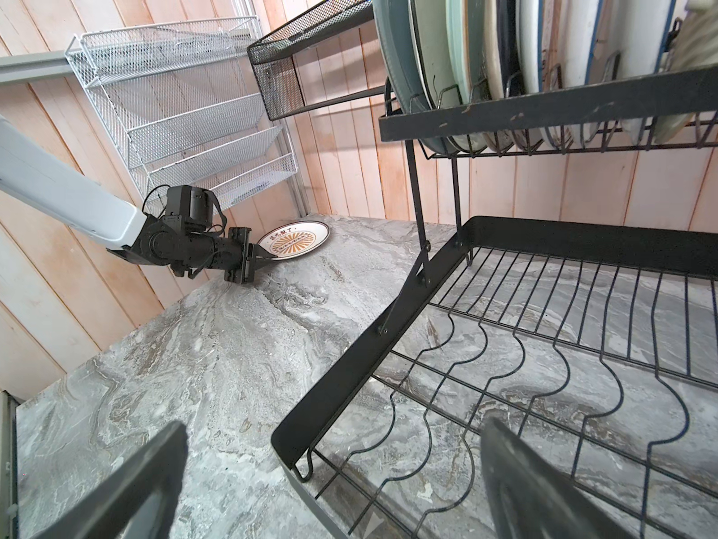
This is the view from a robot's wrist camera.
the black dish rack located at [342, 373] depth estimate: 11.2 inches
point-to-point distance the point at [538, 200]–the black dish rack located at [342, 373]: 17.8 inches
range to the point at [122, 355]: 19.3 inches
